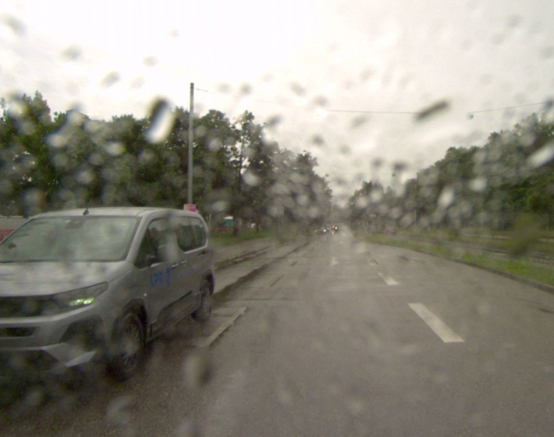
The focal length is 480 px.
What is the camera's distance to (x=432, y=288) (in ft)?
38.0

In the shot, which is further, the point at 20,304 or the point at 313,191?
the point at 313,191

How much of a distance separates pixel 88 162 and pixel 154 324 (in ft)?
45.3

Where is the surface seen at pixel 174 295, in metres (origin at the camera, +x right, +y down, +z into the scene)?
(-1.29, 1.01, 6.38)

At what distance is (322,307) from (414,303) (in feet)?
6.20

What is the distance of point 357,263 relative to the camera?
756 inches

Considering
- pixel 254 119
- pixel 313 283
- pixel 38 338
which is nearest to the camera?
pixel 38 338

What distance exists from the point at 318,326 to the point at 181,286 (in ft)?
7.68

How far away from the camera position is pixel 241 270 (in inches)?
713

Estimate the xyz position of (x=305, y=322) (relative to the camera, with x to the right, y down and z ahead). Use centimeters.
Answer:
(52, 176, 803)

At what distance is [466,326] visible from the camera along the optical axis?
7205mm

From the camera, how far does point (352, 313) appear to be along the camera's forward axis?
8.62 meters

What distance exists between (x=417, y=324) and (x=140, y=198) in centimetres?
3276

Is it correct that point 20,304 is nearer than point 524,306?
Yes

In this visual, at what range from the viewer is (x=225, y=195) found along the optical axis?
37295mm

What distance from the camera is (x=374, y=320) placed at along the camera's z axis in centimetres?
790

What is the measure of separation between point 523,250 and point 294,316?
26.9 m

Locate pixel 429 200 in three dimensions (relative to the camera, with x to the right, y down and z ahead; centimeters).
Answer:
(1967, -222, 5962)

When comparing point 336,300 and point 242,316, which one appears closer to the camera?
point 242,316

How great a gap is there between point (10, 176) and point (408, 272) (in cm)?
2186

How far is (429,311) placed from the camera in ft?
28.1

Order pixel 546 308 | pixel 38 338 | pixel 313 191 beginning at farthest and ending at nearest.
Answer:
pixel 313 191, pixel 546 308, pixel 38 338

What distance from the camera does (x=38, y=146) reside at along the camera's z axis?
17.4 metres
